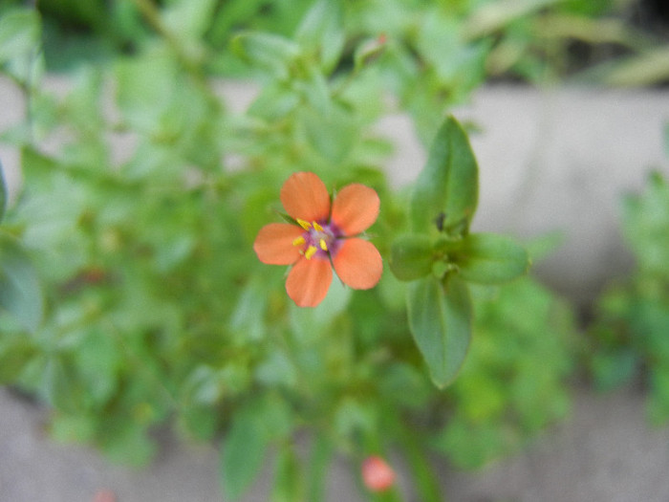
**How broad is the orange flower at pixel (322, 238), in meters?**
0.011 m.

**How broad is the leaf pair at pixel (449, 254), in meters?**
0.013 m.

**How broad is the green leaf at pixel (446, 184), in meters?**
0.006 m.

